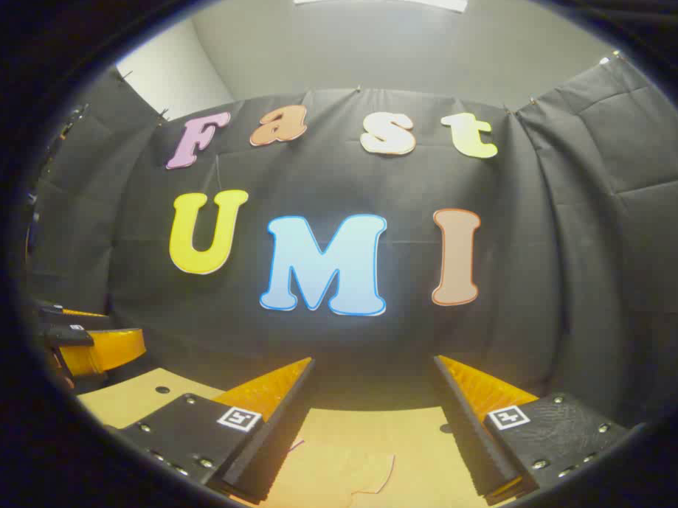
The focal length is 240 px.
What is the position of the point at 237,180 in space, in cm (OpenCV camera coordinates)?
(-37.3, -29.7, 76.2)

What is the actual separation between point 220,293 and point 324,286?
0.338 meters

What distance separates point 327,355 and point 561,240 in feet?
2.739

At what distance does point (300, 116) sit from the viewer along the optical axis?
861 mm

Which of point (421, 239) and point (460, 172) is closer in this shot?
point (421, 239)

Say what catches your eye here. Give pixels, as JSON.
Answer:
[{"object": "shirt", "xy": [346, 474]}]

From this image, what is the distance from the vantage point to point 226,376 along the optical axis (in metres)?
0.592

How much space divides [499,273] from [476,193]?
33.2 centimetres

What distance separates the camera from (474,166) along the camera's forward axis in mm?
744

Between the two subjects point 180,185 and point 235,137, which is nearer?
point 180,185

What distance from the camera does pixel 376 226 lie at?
69.1 centimetres

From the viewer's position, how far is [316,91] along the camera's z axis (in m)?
0.924

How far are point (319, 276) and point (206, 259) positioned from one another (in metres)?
0.388

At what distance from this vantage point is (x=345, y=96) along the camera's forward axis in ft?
3.007

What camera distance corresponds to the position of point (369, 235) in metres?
0.683

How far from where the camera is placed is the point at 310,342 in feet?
1.979

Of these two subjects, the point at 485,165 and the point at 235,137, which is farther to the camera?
the point at 235,137

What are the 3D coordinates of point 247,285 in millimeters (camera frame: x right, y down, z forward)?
(-279, 106, 673)
